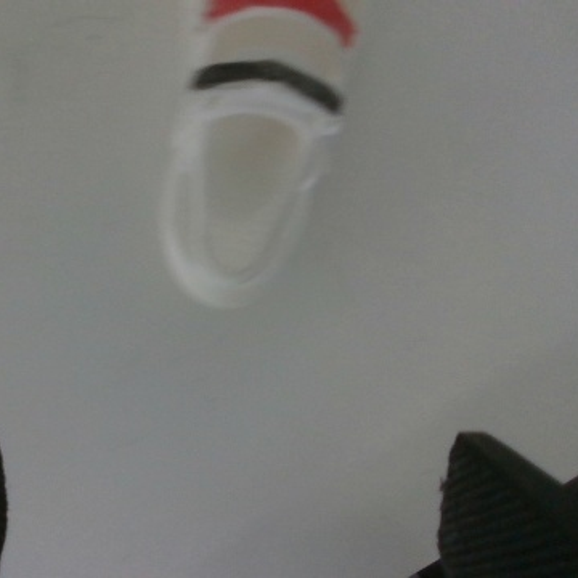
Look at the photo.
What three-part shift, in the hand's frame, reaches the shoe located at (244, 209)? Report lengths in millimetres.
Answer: 11mm right, then 15mm up, then 123mm forward
